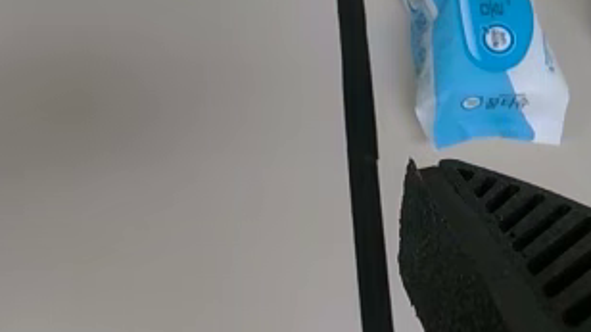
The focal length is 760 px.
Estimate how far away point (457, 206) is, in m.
0.100
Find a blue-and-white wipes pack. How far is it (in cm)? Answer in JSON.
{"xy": [492, 79], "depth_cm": 44.1}
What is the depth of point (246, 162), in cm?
46.7
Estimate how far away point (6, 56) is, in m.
0.495
